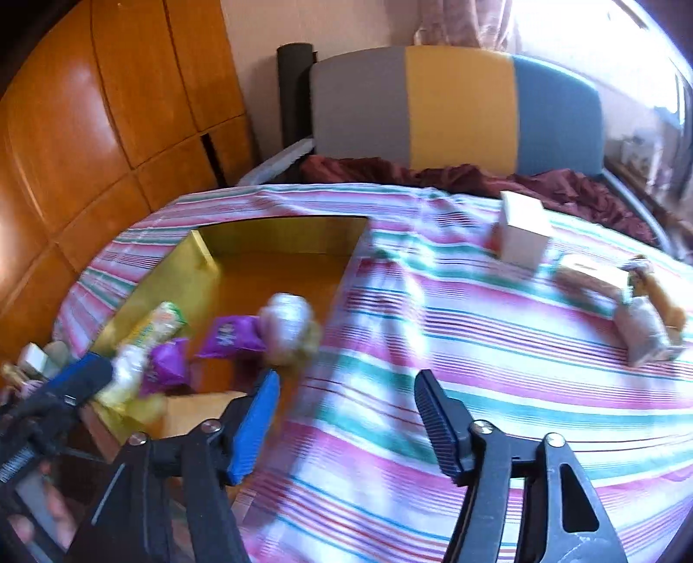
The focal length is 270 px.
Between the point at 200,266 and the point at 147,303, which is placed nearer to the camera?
the point at 147,303

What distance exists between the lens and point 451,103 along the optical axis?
25.14 inches

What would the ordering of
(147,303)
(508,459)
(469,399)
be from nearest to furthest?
1. (508,459)
2. (469,399)
3. (147,303)

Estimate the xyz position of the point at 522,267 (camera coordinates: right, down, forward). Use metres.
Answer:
(0.201, -0.040, 0.253)

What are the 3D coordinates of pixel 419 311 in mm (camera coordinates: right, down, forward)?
(66, 8, 230)

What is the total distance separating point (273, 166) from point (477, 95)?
0.710 metres

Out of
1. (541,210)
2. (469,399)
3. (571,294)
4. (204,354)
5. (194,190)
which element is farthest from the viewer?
(194,190)

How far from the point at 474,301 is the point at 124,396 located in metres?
0.354

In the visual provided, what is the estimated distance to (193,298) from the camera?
11.83 inches

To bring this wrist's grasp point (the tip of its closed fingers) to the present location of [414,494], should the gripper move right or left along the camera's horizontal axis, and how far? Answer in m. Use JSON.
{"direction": "right", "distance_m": 0.042}

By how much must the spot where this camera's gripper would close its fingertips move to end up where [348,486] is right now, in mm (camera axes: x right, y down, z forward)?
(1, 79, 10)

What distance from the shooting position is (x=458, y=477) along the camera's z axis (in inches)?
2.36

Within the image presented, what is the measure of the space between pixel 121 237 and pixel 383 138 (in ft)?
3.058

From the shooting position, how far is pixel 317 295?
265mm

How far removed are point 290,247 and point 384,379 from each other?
20.2 centimetres

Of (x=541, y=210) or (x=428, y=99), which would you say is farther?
(x=428, y=99)

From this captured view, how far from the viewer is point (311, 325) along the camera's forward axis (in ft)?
0.724

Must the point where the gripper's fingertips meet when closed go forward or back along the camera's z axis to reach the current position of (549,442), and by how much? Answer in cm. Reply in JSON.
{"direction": "back", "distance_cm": 7.2}

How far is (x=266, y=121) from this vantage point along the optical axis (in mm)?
1123

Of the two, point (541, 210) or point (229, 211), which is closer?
point (541, 210)

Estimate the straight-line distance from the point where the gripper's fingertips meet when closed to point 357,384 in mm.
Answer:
65

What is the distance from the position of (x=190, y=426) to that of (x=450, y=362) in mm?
190

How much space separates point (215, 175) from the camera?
3.378 ft

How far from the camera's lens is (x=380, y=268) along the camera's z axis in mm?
274

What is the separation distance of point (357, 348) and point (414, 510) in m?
0.131

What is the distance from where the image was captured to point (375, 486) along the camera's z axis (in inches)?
5.42

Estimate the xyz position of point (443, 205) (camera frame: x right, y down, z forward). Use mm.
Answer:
(144, -142, 355)
